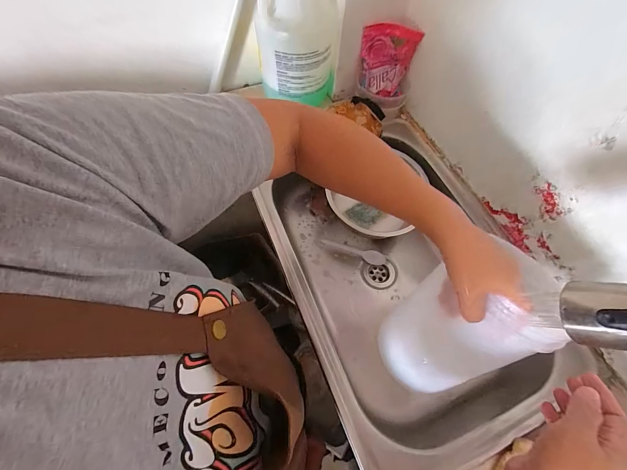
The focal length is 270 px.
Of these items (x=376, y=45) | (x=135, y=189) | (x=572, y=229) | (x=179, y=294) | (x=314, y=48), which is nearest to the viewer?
(x=135, y=189)

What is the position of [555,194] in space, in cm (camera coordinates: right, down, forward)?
(34.9, -5.9, 39.2)

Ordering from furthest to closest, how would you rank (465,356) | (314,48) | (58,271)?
(314,48) → (465,356) → (58,271)

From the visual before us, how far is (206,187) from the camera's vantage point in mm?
212

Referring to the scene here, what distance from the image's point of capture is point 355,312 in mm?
559

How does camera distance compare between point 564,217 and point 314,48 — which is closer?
point 564,217

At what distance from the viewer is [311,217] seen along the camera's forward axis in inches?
25.13

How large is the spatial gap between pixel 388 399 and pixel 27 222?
54.1 cm

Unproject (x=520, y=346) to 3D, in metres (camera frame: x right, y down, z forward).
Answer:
(0.231, 0.125, 0.302)

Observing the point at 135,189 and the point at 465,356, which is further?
the point at 465,356

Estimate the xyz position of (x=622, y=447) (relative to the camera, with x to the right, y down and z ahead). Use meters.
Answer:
(0.264, 0.181, 0.231)

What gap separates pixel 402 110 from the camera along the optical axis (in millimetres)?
594

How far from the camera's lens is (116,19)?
0.490 metres

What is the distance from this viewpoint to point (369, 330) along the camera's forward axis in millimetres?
548

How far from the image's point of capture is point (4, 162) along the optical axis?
126 mm

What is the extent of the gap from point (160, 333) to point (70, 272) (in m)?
0.067

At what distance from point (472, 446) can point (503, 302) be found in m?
0.223

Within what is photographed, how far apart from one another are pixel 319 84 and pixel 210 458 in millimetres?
604

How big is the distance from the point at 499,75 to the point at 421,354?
1.837ft

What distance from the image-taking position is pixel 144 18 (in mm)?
502

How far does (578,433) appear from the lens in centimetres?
23.2

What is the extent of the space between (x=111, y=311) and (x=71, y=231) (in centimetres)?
4.9
